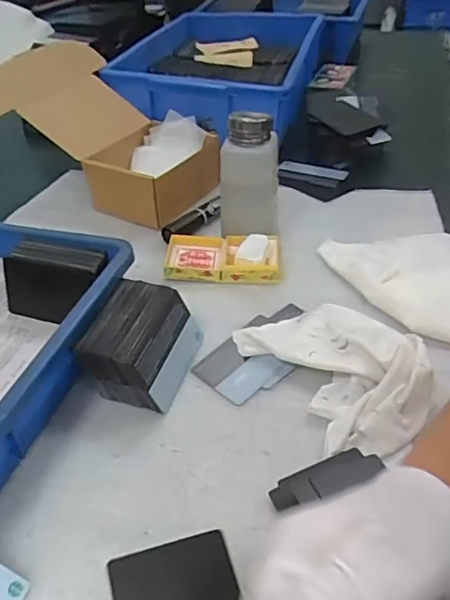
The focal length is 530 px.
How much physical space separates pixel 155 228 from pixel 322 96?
13.00 inches

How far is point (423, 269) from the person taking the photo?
49.8 cm

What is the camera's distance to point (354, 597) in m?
0.186

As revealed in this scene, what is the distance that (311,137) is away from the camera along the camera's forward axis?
0.675 m

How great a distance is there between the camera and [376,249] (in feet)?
1.728

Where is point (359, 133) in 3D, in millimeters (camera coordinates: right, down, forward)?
(157, -195, 636)

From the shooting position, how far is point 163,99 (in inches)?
25.81

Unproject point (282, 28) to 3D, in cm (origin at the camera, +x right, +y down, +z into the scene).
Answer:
(9.7, -45.7, 91.5)

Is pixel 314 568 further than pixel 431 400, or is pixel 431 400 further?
pixel 431 400

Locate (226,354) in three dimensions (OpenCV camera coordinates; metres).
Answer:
(0.001, 0.044, 0.429)

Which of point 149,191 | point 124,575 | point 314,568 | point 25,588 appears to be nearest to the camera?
point 314,568

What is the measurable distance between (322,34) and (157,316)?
72.5 centimetres

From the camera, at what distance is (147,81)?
25.54 inches

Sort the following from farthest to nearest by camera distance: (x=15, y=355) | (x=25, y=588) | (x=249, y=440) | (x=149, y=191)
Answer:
(x=149, y=191) → (x=15, y=355) → (x=249, y=440) → (x=25, y=588)

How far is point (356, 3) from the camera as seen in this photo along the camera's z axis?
3.617ft

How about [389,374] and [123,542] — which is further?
[389,374]

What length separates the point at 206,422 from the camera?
0.381 metres

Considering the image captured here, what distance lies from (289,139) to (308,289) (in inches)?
11.25

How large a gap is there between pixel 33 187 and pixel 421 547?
669 millimetres

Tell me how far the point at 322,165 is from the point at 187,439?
0.438m

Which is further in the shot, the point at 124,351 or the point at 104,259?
the point at 104,259

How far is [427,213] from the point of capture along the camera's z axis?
0.592 m

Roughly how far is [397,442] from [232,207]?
269mm
